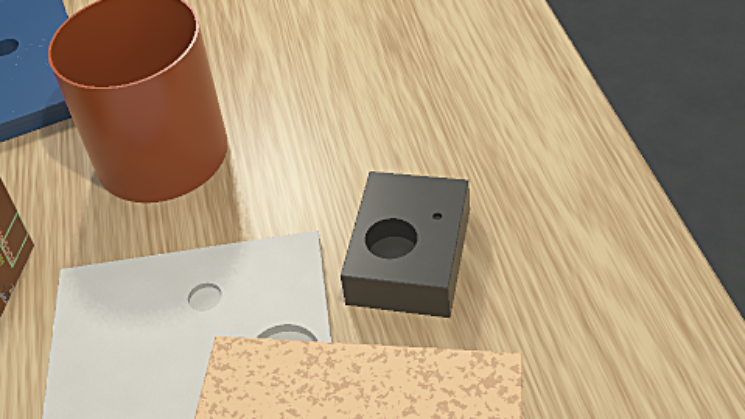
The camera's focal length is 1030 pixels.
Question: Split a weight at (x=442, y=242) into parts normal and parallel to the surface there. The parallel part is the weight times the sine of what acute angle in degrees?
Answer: 0 degrees

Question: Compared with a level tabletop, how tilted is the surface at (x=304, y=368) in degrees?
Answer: 0 degrees

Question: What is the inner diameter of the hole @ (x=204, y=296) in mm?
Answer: 18 millimeters

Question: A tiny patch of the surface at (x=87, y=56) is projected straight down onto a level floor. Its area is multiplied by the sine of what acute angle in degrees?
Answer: 1 degree

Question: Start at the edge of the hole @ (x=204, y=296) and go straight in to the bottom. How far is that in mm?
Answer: 4 millimeters

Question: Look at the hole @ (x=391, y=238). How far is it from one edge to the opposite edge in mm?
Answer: 27 millimeters

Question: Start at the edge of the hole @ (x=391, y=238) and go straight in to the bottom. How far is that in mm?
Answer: 15 millimeters

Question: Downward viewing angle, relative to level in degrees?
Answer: 48 degrees

